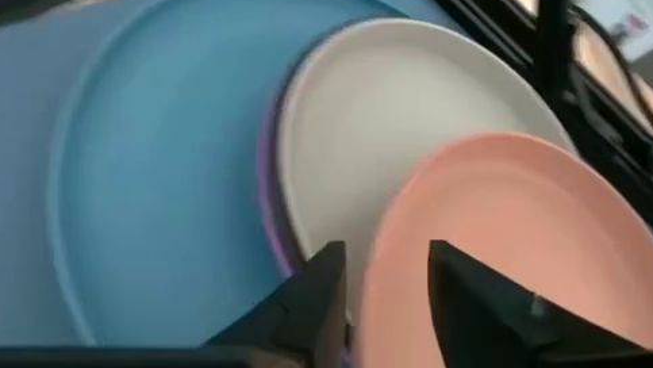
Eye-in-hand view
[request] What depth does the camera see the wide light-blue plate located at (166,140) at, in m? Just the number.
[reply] 0.180
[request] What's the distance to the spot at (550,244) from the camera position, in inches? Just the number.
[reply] 7.9
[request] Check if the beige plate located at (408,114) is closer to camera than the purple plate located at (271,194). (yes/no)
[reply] no
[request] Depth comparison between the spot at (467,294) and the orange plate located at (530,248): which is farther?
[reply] orange plate located at (530,248)
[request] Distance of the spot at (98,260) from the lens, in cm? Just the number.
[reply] 14.8
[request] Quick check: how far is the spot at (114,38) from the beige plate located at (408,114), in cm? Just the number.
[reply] 13.5
